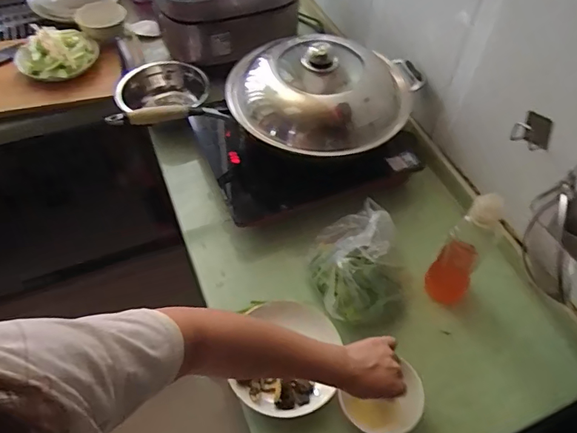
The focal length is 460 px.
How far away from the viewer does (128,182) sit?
1.479 metres

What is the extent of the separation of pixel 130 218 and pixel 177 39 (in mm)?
588

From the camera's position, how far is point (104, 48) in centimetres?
124.4

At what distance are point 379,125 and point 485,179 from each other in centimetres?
22.6

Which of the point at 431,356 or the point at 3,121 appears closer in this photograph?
the point at 431,356

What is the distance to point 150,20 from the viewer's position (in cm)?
126.9

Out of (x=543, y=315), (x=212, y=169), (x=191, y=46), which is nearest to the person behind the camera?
(x=543, y=315)

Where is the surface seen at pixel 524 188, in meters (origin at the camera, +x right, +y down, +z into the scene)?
(0.410, -0.049, 0.798)

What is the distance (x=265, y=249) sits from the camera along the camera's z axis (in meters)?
0.841

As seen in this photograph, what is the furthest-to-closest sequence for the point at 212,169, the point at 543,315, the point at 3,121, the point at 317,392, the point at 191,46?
1. the point at 191,46
2. the point at 3,121
3. the point at 212,169
4. the point at 543,315
5. the point at 317,392

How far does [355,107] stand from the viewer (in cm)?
82.5

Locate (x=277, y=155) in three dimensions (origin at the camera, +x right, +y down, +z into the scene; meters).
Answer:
(-0.023, -0.124, 0.946)

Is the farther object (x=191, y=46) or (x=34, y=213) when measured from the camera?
(x=34, y=213)

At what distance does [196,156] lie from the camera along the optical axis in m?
1.015

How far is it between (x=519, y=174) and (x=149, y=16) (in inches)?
40.37

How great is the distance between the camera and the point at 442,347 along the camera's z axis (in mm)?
750

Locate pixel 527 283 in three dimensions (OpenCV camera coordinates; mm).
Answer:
(401, 112, 770)

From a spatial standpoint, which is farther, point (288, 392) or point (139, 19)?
point (139, 19)

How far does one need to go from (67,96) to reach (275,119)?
54.7 cm

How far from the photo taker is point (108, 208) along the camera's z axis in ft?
4.925

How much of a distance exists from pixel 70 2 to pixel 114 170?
0.479m

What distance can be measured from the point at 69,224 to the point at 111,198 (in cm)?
15.6

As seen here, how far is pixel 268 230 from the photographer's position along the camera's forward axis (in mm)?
845
